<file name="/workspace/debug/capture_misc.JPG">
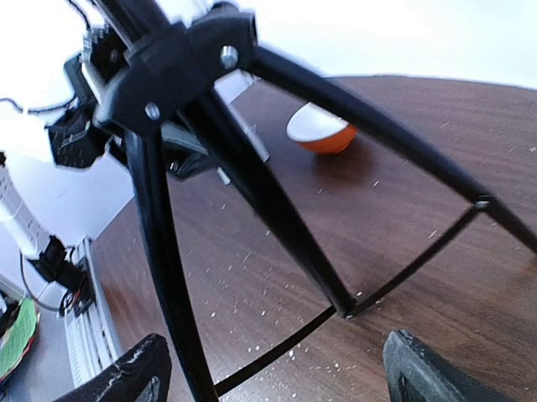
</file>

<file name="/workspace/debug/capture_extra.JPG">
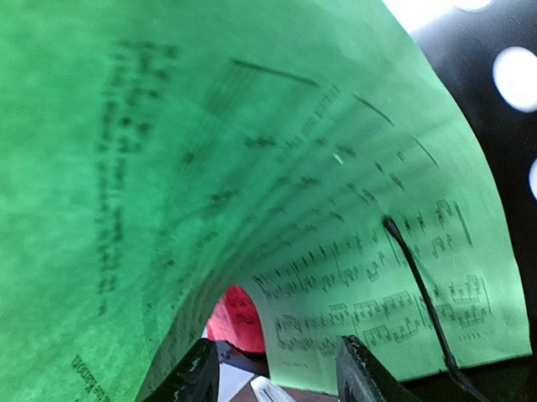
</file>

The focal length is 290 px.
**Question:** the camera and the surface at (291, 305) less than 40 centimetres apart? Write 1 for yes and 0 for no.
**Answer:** 1

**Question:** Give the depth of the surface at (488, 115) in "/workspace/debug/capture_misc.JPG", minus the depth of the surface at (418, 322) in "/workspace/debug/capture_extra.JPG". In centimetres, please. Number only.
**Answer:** 19.2

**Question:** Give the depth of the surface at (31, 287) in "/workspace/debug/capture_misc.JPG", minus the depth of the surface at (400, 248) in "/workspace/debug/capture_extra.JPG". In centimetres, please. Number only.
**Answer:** 46.8

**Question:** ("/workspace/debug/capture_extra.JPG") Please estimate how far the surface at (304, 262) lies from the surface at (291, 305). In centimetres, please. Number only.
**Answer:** 4.2

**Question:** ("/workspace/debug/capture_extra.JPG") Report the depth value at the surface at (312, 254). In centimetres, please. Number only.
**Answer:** 17.2

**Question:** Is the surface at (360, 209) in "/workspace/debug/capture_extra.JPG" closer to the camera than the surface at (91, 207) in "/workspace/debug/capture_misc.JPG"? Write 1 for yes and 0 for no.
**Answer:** 1

